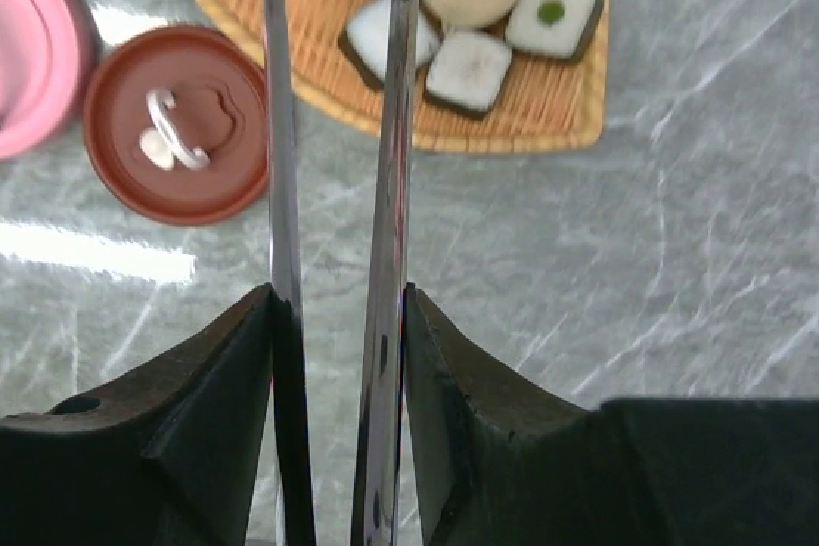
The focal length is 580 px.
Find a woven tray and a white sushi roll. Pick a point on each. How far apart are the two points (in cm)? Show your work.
Woven tray: pixel (548, 109), depth: about 33.0 cm
White sushi roll: pixel (555, 16), depth: about 30.5 cm
Difference in the image plane: about 4.4 cm
Depth difference = 33.0 - 30.5 = 2.5 cm
Distance = sqrt(difference in the image plane^2 + depth difference^2) = sqrt(4.4^2 + 2.5^2) = 5.1 cm
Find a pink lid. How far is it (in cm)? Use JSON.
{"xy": [11, 28], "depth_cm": 31.2}
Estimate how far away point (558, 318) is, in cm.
38.4
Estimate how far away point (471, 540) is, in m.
0.066
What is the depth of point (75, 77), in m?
0.317
